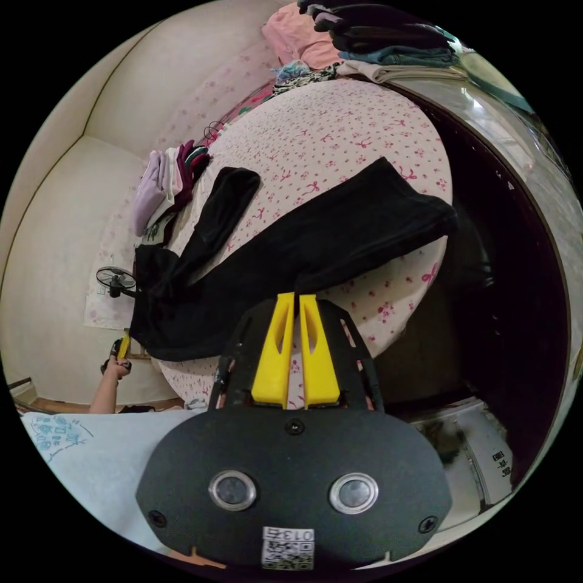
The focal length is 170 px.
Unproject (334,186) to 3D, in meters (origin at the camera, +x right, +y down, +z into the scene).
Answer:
(0.065, -0.173, 0.232)

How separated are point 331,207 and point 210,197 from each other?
401 mm

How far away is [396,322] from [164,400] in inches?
103.41

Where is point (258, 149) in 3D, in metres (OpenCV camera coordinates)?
(-0.110, -0.459, 0.410)

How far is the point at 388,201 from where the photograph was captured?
7.41 inches

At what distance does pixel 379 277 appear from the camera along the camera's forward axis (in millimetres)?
191

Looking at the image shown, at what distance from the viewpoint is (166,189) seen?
1.738 ft

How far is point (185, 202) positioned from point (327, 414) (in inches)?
37.32

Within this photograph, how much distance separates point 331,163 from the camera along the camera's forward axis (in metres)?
0.26

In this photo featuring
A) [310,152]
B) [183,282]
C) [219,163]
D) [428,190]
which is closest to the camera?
[428,190]

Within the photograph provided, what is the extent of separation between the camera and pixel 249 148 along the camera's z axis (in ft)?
1.47

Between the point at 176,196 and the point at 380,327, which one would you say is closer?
the point at 380,327

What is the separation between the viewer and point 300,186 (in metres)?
0.28

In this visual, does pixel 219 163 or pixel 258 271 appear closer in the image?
pixel 258 271

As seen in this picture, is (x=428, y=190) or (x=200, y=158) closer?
(x=428, y=190)

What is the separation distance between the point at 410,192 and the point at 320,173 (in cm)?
16.5

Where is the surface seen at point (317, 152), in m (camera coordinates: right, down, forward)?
(0.051, -0.297, 0.276)

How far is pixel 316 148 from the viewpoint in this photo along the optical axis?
0.28 meters

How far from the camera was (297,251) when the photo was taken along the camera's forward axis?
0.809ft

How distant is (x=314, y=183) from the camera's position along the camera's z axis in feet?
0.88

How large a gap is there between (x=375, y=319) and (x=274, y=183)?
1.122 ft

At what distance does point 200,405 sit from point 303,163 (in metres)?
0.62

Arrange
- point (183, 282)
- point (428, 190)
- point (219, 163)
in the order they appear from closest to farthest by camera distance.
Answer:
point (428, 190) → point (183, 282) → point (219, 163)
